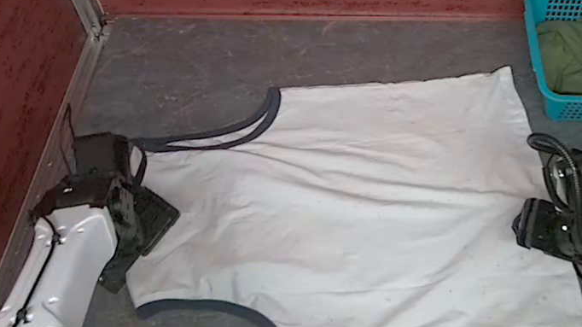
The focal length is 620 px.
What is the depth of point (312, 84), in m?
1.15
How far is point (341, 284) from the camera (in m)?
0.90
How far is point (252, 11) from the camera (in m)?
1.27
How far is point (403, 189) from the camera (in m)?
1.00
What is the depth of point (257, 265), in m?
0.89
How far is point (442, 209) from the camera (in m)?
0.97
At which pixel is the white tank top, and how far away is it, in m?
(375, 218), 0.962 m
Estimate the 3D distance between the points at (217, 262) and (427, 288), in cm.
30.5
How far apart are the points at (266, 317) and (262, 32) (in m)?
0.56
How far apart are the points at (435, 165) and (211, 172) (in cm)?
36.8
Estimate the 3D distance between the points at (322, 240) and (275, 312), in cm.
12.7
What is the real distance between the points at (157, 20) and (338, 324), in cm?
70.6
